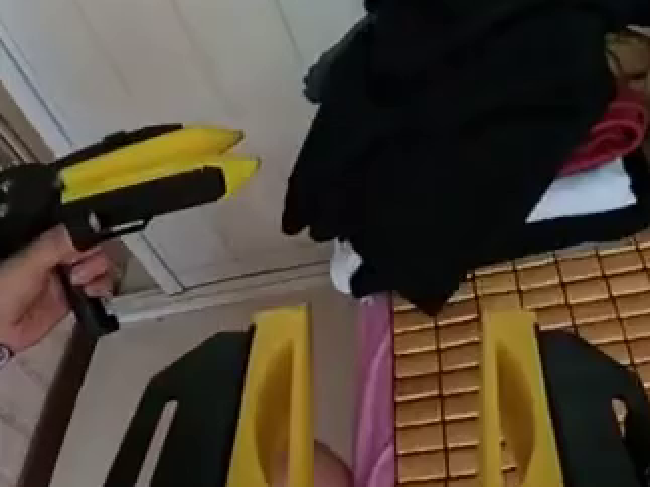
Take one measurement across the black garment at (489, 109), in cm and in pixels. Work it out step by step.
Actual size ≈ 18.0 cm
Endpoints: (367, 26), (563, 160)
Size in pixels = √((563 - 367)² + (160 - 26)²) = 237 px
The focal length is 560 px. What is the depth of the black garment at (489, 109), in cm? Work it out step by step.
Depth = focal length · actual size / size in pixels = 560 · 18.0 / 237 = 42.5 cm
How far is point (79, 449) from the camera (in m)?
1.19
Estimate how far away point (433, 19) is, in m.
0.36
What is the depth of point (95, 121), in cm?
90.8
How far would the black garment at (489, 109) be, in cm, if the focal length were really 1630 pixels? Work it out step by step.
Depth = focal length · actual size / size in pixels = 1630 · 18.0 / 237 = 123.8 cm
